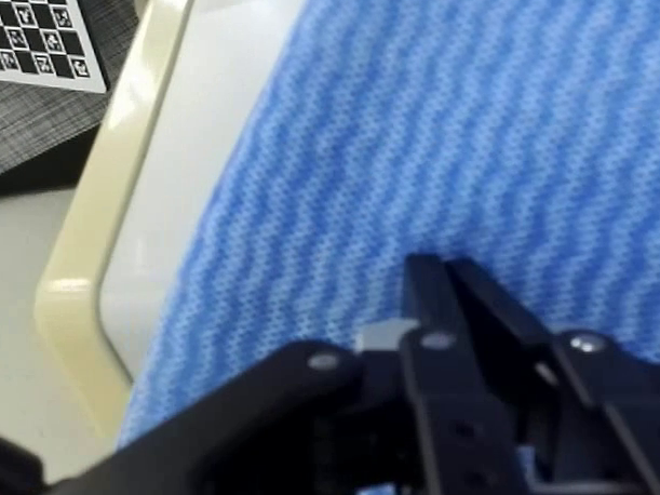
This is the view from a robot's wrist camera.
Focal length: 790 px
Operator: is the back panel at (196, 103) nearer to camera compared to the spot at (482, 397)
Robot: no
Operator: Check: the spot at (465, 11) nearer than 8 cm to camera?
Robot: no
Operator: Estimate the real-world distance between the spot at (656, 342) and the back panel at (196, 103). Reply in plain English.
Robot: Approximately 14.3 cm.
